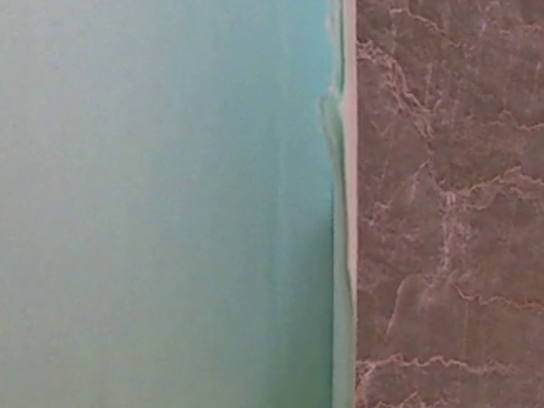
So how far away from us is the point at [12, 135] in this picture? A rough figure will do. About 9 centimeters
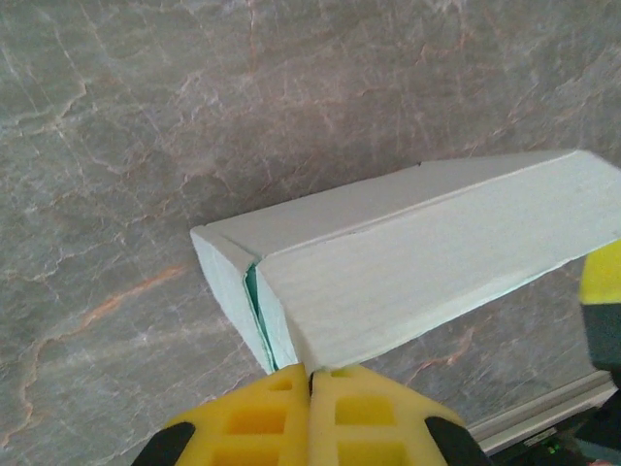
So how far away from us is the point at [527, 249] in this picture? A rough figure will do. About 12 centimeters
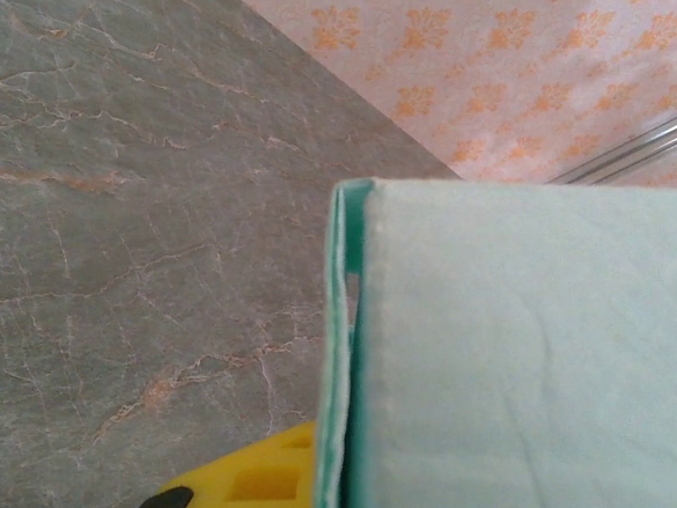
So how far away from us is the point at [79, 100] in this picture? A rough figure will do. About 22 centimeters
